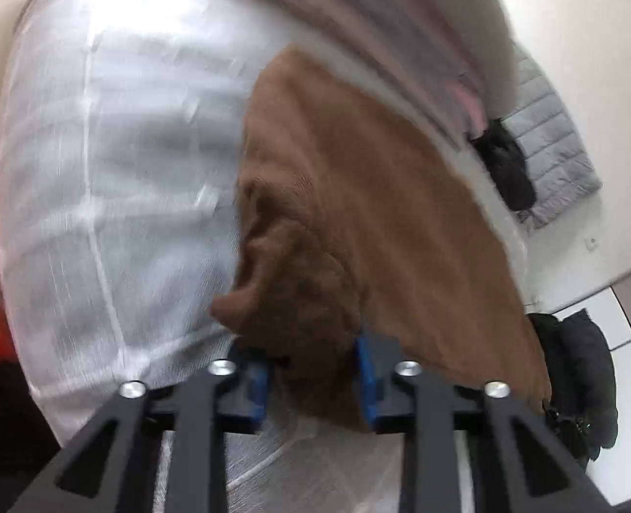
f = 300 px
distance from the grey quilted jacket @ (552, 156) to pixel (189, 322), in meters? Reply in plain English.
A straight line from the grey quilted jacket @ (552, 156) to pixel (189, 322) would be 2.16 meters long.
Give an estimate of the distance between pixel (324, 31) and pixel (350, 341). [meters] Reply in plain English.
The direct distance between pixel (324, 31) and pixel (350, 341) works out to 0.64 meters.
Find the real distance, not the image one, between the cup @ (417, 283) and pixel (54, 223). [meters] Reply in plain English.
I can't find the cup in this picture.
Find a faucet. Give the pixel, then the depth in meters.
I don't see a faucet.
